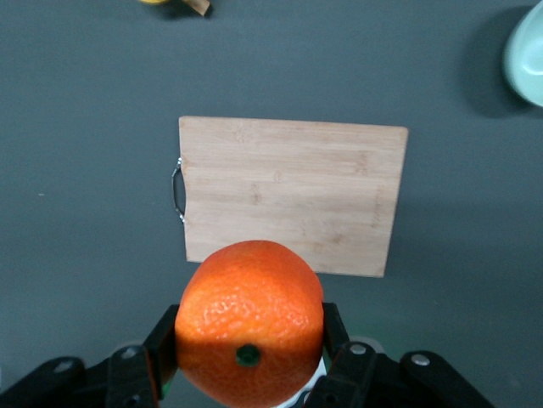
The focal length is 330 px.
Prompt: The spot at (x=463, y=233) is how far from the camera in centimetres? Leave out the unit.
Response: 51.2

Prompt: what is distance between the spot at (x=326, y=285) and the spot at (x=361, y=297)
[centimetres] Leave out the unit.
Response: 6.6

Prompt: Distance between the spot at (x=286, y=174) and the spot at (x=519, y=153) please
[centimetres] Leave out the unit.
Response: 33.6

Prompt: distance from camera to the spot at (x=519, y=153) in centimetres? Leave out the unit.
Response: 46.6

